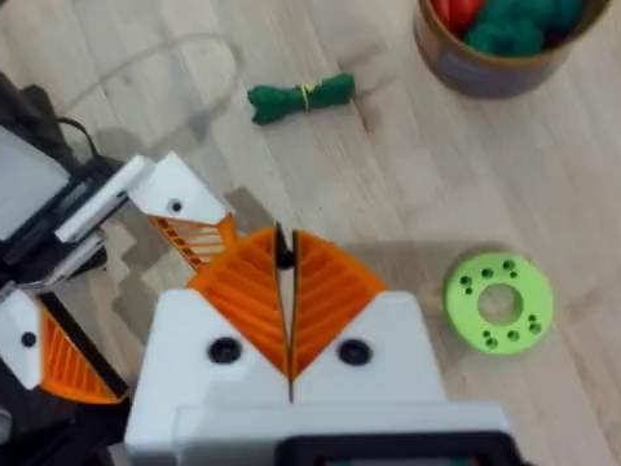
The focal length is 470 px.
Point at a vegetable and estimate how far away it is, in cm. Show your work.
Location: (299, 95)
Edges: (252, 106), (353, 92)
Apparent size = √((353 − 252)² + (106 − 92)²) = 102 px
Actual size ≈ 9.5 cm
Distance = focal length × actual size ÷ apparent size = 470 × 9.5 ÷ 102 = 43.8 cm
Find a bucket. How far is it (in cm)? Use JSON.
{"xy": [497, 45], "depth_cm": 36.3}
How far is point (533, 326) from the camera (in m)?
0.414
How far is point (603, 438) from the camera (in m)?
0.416
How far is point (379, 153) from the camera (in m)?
0.450
